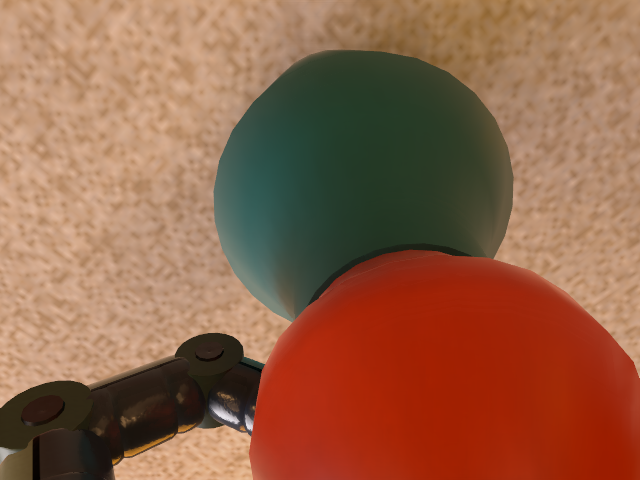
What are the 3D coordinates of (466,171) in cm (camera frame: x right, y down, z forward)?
(2.5, -1.2, 7.4)

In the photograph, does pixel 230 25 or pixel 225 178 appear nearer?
pixel 225 178

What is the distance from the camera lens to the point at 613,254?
25.4cm

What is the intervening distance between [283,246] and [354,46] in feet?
0.54

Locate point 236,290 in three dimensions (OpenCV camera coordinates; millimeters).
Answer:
(-50, 30, 257)

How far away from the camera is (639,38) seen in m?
0.21

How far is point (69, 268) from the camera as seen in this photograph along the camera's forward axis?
0.25m

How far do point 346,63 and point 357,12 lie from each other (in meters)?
0.14

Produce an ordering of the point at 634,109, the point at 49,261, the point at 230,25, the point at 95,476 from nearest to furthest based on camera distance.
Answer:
1. the point at 95,476
2. the point at 230,25
3. the point at 634,109
4. the point at 49,261

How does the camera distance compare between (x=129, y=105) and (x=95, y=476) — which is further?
(x=129, y=105)

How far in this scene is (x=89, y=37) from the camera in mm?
201

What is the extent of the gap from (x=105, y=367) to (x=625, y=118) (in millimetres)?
333

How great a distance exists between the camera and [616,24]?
20.4 centimetres

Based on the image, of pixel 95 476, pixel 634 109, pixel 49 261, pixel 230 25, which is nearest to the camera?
pixel 95 476

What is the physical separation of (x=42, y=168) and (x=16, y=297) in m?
0.09

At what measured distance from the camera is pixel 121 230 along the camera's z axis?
0.24 meters

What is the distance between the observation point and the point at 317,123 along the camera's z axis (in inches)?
3.05

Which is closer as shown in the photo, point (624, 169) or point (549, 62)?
point (549, 62)

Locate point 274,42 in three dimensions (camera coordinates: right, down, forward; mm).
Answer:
(-21, -93, 204)

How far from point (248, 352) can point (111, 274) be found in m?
0.10

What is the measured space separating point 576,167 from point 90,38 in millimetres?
252

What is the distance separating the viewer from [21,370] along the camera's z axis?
10.93 inches

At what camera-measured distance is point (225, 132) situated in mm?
220
